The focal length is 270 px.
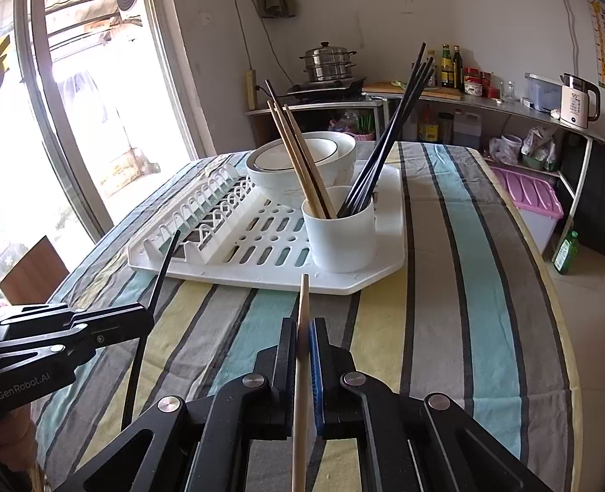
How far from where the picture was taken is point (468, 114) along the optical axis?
43.26 inches

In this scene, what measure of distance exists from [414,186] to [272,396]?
39.0 centimetres

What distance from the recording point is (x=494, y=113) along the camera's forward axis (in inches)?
42.70

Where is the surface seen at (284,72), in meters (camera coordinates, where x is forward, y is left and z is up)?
(1.498, 0.110, 1.125)

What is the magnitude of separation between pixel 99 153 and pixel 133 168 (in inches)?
36.01

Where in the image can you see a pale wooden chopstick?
(300, 359)

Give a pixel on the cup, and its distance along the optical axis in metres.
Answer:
[341,237], 0.233 metres

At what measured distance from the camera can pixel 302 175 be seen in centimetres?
26.4

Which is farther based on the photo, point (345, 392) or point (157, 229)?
point (157, 229)

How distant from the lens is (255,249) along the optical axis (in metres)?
0.32

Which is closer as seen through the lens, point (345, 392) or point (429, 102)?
point (345, 392)

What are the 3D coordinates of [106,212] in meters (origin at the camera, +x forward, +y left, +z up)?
(0.901, 0.806, 0.147)

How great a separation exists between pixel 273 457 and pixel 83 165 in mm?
1133

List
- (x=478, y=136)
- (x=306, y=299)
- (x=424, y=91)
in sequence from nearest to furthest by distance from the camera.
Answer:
(x=306, y=299), (x=424, y=91), (x=478, y=136)

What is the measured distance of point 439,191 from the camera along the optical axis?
0.36m

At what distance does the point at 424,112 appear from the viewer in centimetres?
122.7

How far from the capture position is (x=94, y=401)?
18.3 cm

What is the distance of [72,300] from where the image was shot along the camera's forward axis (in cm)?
32.0

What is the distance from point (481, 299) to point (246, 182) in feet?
1.33
